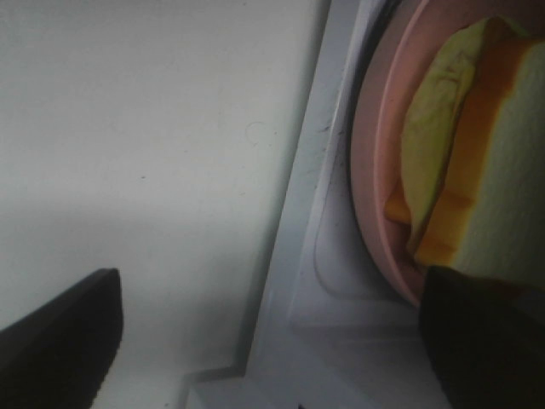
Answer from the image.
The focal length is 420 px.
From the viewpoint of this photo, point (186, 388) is twenty-six centimetres away.
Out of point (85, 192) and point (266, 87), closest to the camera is point (85, 192).
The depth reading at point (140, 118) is twenty-three centimetres.
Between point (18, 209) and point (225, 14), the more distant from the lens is point (225, 14).
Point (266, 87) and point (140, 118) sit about eight centimetres from each other.
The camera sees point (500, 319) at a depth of nine centimetres.
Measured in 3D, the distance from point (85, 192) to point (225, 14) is thirteen centimetres.
